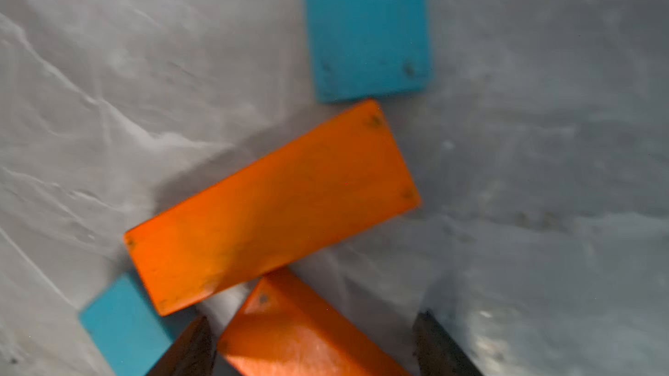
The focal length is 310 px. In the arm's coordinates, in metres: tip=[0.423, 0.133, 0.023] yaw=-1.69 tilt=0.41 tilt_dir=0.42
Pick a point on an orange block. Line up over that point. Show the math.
Orange block: pixel (311, 364)
Spot straight below the gripper: (315, 333)
Offset right in the image ≈ -0.001 m
Offset up in the image ≈ -0.004 m
Image right, in the arm's axes = (cos(yaw), sin(yaw)) = (cos(-1.69), sin(-1.69)) = (-0.119, -0.993)
Image up, in the arm's axes = (-sin(yaw), cos(yaw)) = (0.993, -0.119)
Move = offset right × image right + offset up × image up = -0.001 × (-0.119, -0.993) + (-0.004) × (0.993, -0.119) = (-0.004, 0.001) m
New position = tip + move = (0.423, 0.133) + (-0.004, 0.001) = (0.419, 0.134) m
Length of the move = √((-0.004)² + 0.001²) = 0.004 m
Lined up before moving (within 0.02 m)? 0.004 < 0.02, so yes
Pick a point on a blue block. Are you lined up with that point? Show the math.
Blue block: pixel (120, 326)
Spot straight below the gripper: (315, 333)
Offset right in the image ≈ -0.069 m
Offset up in the image ≈ -0.006 m (measured in the arm's xy plane; from this camera angle, the point appears above the landing spot)
Image right, in the arm's axes = (cos(yaw), sin(yaw)) = (cos(-1.69), sin(-1.69)) = (-0.119, -0.993)
Image up, in the arm's axes = (-sin(yaw), cos(yaw)) = (0.993, -0.119)
Move = offset right × image right + offset up × image up = -0.069 × (-0.119, -0.993) + (-0.006) × (0.993, -0.119) = (0.002, 0.069) m
New position = tip + move = (0.423, 0.133) + (0.002, 0.069) = (0.425, 0.202) m
Length of the move = √(0.002² + 0.069²) = 0.069 m
Lined up (within 0.02 m)? 0.069 ≥ 0.02, so no
